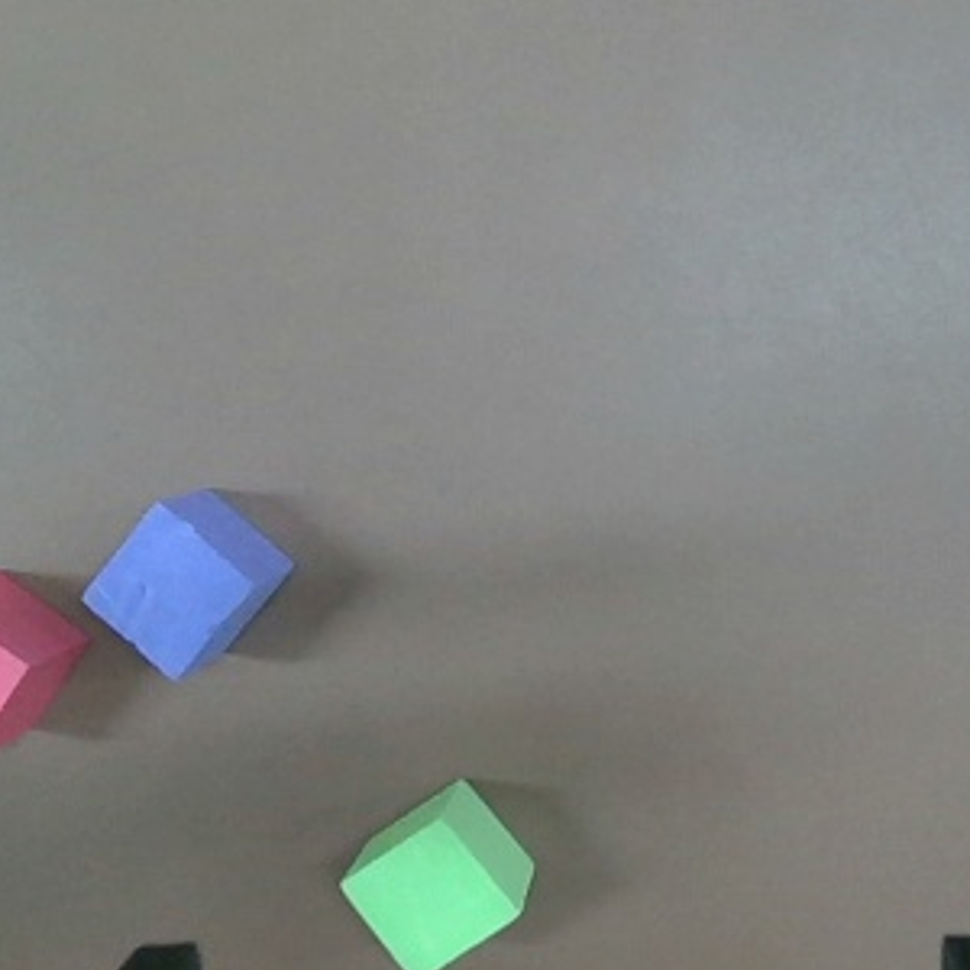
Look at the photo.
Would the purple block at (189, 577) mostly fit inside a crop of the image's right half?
no
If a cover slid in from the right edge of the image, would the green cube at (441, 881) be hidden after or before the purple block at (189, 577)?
before
